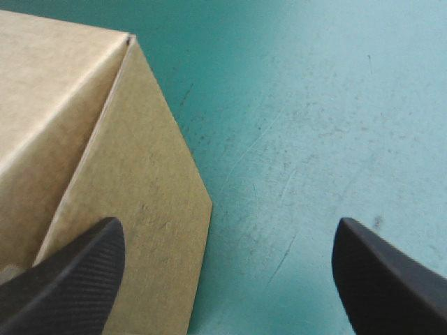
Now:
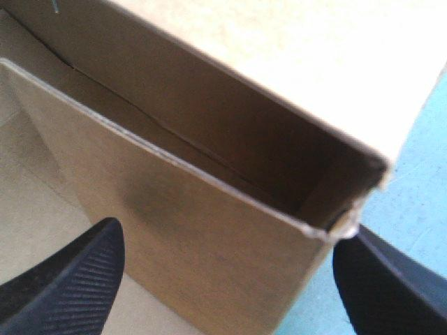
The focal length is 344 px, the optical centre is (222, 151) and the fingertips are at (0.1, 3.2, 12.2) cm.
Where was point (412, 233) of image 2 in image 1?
[281, 179]
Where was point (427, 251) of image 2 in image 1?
[296, 190]
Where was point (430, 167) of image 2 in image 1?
[287, 115]
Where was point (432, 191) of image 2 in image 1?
[292, 137]
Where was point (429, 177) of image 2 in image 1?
[288, 125]
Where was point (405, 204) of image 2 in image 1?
[271, 156]
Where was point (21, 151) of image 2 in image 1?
out of view
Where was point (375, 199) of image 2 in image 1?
[246, 160]
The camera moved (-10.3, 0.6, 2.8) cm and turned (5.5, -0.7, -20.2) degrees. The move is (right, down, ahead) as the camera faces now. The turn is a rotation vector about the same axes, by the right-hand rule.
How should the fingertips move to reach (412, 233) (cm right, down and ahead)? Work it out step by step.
In image 1: (281, 179)
Lens distortion: small
Corrected for the turn = (281, 179) rotated by (-5.5, 0.7, 20.2) degrees = (267, 232)
Parallax in x = 267 − 412 = -145 px
Pixels from centre = 267 − 222 = 45 px
Depth = (focal length × move right − pixels from centre × move ahead) / parallax = (344 × (-10.3) − 45 × 2.8) / (-145) = (-3543.2 − 126) / (-145) = -3669.2 / (-145) = 25.3 cm
Right of the camera ≈ 13.8 cm
Down from the camera ≈ 6.0 cm
Offset = (right, down, depth) − fingertips = (13.8, 6.0, 25.3) − (0.1, 3.2, 12.2) = (13.7, 2.8, 13.1) cm
Between the fingers? no
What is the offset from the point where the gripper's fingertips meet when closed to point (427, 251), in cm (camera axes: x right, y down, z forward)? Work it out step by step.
In image 1: (296, 190)
Lens distortion: small
Corrected for the turn = (296, 190) rotated by (-5.5, 0.7, 20.2) degrees = (278, 248)
Parallax in x = 278 − 427 = -149 px
Pixels from centre = 278 − 222 = 56 px
Depth = (focal length × move right − pixels from centre × move ahead) / parallax = (344 × (-10.3) − 56 × 2.8) / (-149) = (-3543.2 − 156.8) / (-149) = -3700 / (-149) = 24.8 cm
Right of the camera ≈ 14.6 cm
Down from the camera ≈ 7.2 cm
Offset = (right, down, depth) − fingertips = (14.6, 7.2, 24.8) − (0.1, 3.2, 12.2) = (14.5, 4.0, 12.6) cm
Between the fingers? no
